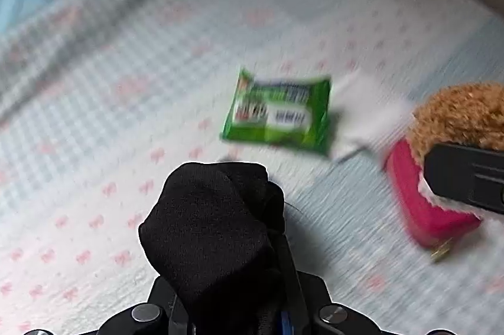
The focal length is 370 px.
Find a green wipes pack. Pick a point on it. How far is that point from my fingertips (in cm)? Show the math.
Where the fingertips would meet: pixel (238, 256), depth ≈ 13.1 cm
Green wipes pack: pixel (286, 112), depth ≈ 37.3 cm
Forward = object depth - fingertip depth = 37.3 - 13.1 = 24.2 cm
Right of the fingertips ≈ 5.0 cm
Down from the fingertips ≈ -8.5 cm
Distance = √(forward² + right² + down²) = √(24.2² + 5.0² + (-8.5)²) = 26.1 cm
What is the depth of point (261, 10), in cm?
53.6
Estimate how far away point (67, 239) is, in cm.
34.6
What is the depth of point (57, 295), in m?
0.312
